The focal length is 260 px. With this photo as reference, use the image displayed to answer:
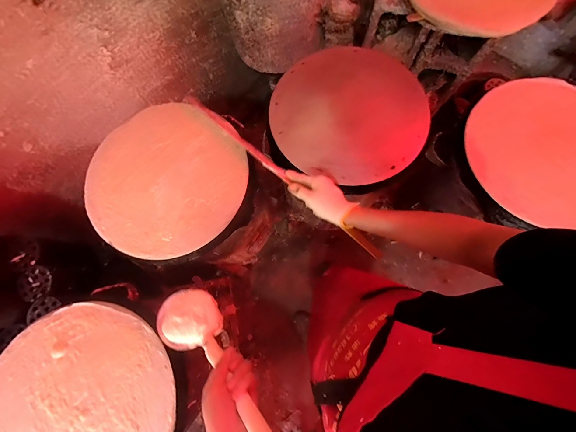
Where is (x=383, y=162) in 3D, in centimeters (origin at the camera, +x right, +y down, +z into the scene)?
(21.5, -12.2, 58.4)

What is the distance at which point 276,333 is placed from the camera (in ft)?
4.13

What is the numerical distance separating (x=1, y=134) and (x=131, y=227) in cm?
60.6

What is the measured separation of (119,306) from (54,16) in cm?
78.7

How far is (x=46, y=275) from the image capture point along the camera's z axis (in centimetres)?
73.7

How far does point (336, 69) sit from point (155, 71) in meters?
0.75

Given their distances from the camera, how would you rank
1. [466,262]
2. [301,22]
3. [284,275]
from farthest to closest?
1. [284,275]
2. [301,22]
3. [466,262]

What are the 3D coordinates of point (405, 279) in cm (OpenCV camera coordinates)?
(59.6, 32.3, 131.1)

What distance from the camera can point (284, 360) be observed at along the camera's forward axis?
123.9 centimetres

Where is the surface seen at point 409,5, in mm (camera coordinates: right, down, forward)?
(353, -614, 755)

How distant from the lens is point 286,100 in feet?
2.08

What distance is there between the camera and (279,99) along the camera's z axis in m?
0.64

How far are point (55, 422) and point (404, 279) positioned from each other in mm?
1320

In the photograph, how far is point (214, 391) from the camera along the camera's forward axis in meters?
0.32

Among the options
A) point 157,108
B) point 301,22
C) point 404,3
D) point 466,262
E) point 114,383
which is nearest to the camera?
point 466,262

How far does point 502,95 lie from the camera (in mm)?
612

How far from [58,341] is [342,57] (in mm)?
890

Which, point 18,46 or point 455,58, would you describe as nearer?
point 18,46

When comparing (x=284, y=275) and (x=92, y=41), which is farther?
(x=284, y=275)

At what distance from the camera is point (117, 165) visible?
601 millimetres

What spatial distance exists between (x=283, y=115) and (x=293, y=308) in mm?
953

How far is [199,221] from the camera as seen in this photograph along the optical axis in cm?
55.9

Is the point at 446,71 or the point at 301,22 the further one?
the point at 446,71
